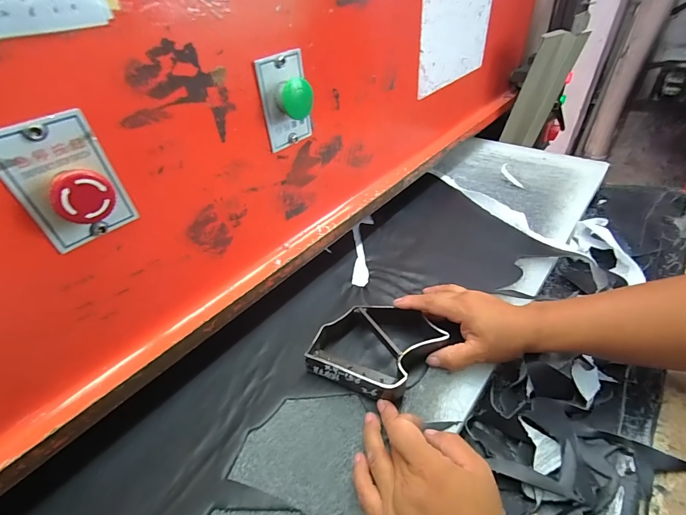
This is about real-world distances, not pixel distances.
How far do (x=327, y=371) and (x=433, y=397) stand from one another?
11.5 cm

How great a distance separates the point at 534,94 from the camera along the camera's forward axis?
825 mm

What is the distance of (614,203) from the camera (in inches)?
25.22

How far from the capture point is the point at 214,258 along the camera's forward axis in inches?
14.62

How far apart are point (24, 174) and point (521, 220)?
59.8cm

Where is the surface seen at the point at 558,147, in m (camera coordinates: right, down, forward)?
(1.124, -0.572, 1.791)

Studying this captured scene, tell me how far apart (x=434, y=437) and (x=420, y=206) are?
1.373 ft

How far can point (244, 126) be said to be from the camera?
338 millimetres

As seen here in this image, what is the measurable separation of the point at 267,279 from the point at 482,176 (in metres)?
0.513

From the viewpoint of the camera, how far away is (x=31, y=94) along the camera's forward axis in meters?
0.215

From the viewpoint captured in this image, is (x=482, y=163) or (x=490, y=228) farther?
(x=482, y=163)

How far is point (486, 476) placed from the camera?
0.270 m

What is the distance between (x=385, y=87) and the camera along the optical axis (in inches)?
19.53

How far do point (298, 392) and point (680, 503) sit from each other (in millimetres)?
346

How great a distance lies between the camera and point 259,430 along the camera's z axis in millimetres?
343

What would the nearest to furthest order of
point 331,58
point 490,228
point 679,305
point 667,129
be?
point 679,305 → point 331,58 → point 490,228 → point 667,129

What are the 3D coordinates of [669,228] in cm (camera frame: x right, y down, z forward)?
(52.4, -4.6, 55.3)

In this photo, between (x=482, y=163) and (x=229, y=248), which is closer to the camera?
(x=229, y=248)

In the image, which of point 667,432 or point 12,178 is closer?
point 12,178

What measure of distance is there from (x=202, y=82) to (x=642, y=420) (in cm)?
51.8

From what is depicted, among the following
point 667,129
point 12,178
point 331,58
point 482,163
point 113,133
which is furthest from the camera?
point 667,129

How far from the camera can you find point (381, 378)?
0.356 meters

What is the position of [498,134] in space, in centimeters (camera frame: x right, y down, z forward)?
(41.2, -32.7, 91.3)
